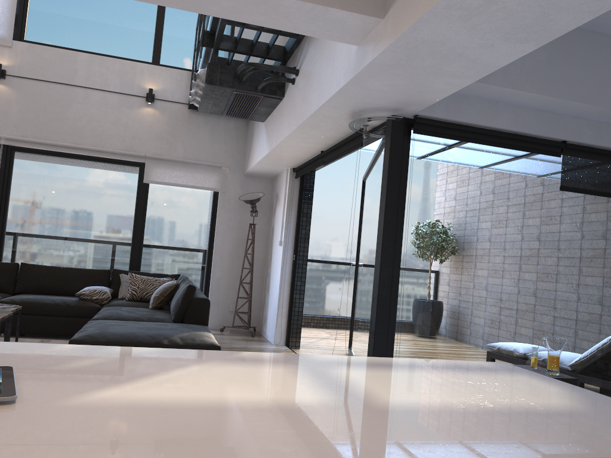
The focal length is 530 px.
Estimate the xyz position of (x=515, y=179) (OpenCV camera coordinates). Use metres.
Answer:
(1.58, -0.43, 3.98)

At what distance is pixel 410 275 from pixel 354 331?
2.07 m

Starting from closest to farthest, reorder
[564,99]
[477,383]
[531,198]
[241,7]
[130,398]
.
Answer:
1. [130,398]
2. [477,383]
3. [241,7]
4. [564,99]
5. [531,198]

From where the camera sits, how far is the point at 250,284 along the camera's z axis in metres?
6.65

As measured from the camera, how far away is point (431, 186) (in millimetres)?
3792

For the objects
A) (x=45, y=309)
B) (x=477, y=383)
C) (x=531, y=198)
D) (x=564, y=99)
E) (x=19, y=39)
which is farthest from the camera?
(x=19, y=39)

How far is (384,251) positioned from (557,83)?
1635mm

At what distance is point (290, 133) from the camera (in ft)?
14.7

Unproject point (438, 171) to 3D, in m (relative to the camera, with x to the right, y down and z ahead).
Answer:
(0.96, -0.47, 3.81)

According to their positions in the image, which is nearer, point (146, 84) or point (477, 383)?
point (477, 383)

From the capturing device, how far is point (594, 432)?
1.00 meters

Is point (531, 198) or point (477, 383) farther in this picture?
point (531, 198)

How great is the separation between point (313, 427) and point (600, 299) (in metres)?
4.02

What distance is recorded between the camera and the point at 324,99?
354 centimetres

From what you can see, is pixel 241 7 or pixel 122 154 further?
pixel 122 154

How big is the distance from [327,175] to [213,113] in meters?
39.4

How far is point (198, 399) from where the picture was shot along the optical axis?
3.24 feet

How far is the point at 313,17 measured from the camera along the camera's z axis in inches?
106

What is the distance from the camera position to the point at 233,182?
274 inches

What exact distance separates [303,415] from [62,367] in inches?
22.1

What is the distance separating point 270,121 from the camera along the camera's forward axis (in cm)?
542

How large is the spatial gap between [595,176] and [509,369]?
303 cm

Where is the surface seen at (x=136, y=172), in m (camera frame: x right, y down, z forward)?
(-2.14, -0.82, 6.72)
